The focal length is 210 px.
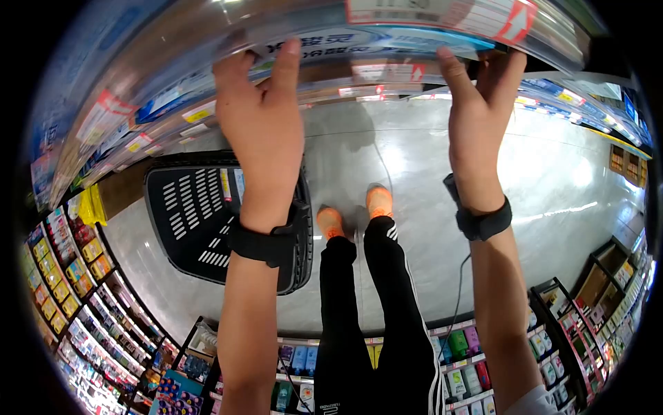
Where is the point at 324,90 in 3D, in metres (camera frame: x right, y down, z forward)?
(-0.030, -0.247, 0.401)

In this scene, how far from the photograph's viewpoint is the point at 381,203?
2.706ft

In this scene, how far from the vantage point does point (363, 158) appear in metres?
0.814

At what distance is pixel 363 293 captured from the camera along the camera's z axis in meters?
1.153

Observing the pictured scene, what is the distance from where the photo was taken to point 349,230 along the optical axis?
0.991m

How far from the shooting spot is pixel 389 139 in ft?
2.559

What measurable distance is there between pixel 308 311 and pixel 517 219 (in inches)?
54.56

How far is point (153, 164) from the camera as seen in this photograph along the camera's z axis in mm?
421

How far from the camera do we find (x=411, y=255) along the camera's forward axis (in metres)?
0.978

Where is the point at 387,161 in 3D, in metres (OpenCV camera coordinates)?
(0.195, -0.184, 0.817)

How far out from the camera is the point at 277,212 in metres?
0.156

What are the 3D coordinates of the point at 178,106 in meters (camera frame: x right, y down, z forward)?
(-0.233, -0.146, 0.217)

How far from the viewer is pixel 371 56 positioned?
0.657 feet
